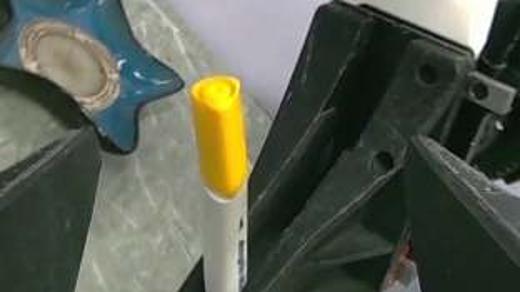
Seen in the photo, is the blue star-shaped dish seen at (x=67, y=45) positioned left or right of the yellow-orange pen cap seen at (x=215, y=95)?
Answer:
left
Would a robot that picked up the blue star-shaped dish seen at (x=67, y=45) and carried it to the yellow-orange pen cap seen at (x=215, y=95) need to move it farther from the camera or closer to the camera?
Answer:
closer
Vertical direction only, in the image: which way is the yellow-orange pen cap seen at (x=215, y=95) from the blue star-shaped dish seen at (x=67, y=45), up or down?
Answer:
down
